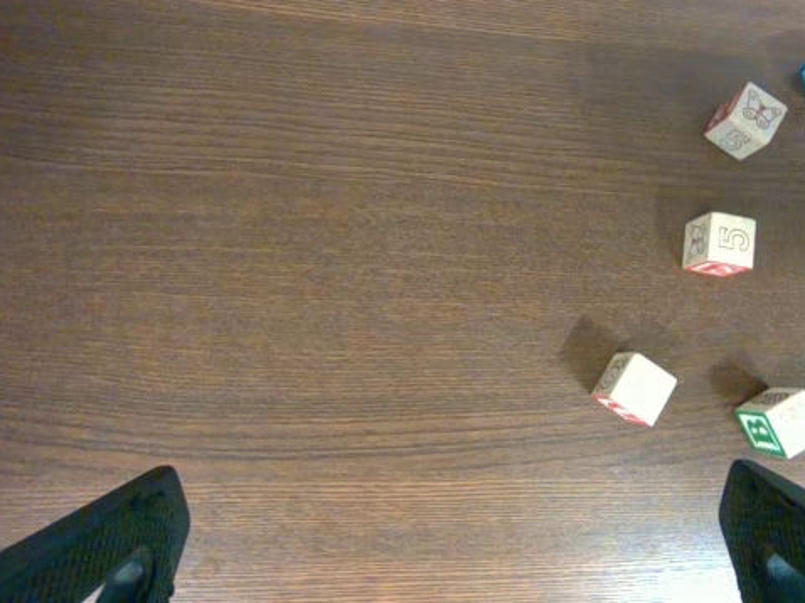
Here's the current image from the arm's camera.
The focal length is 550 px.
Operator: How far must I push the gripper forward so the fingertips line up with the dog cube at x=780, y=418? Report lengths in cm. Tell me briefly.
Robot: 18.3 cm.
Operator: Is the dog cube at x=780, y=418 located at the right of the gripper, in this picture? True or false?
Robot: True.
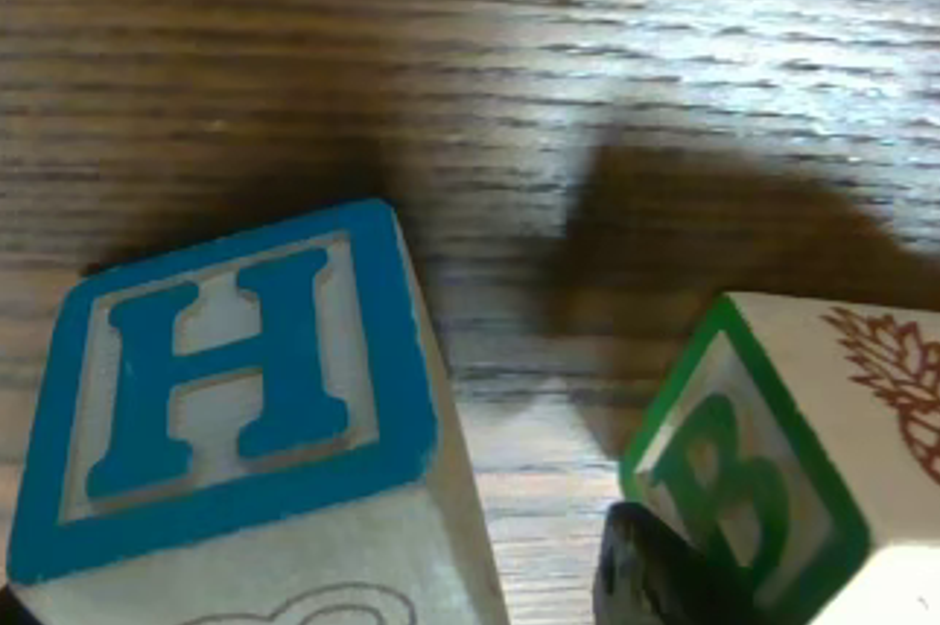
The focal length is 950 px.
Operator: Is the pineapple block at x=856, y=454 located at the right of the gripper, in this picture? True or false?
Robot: True.
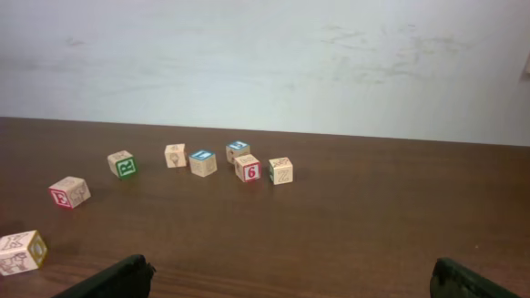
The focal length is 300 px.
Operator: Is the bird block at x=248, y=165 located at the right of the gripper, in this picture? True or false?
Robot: False.
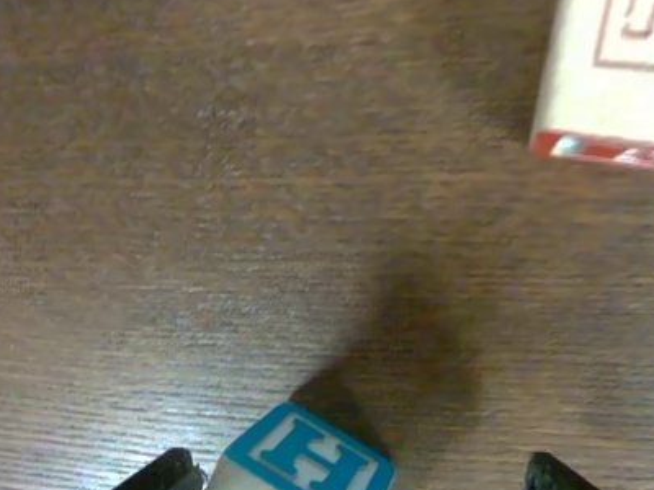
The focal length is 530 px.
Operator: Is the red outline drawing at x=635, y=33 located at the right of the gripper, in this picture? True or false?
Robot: True.
